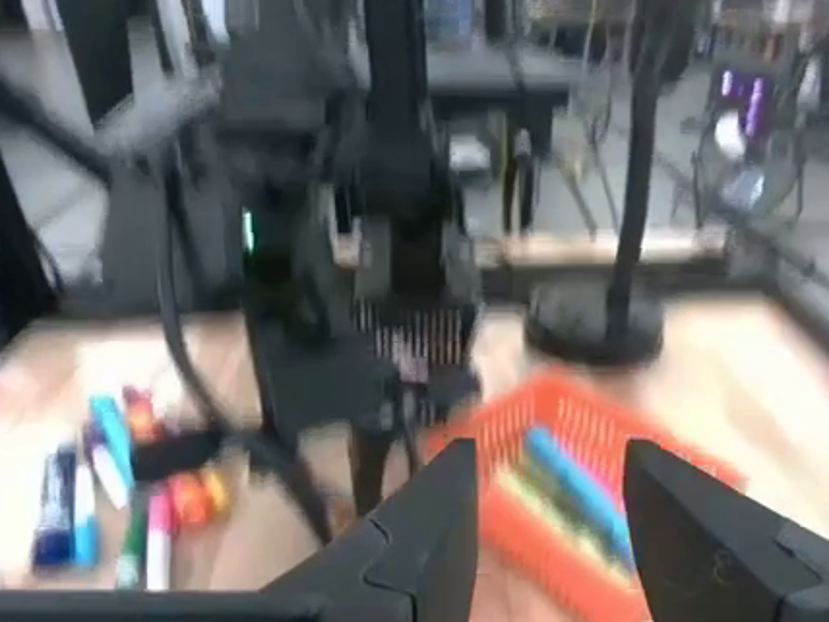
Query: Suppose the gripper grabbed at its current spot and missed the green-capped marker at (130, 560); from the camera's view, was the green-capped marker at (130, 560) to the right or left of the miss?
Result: left
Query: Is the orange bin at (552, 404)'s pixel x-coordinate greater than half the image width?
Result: yes
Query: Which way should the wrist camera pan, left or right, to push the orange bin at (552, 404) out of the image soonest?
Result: left
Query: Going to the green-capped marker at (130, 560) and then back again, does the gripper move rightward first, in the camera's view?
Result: no
